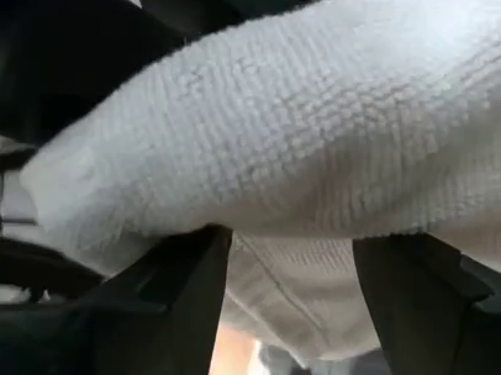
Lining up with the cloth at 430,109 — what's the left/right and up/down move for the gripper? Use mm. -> Right 19 millimetres / up 40 millimetres
